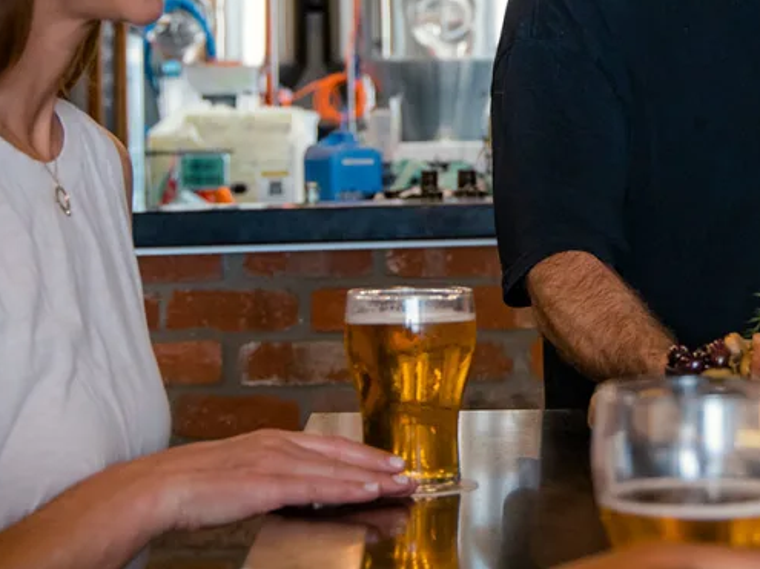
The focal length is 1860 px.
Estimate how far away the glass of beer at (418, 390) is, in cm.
155.9
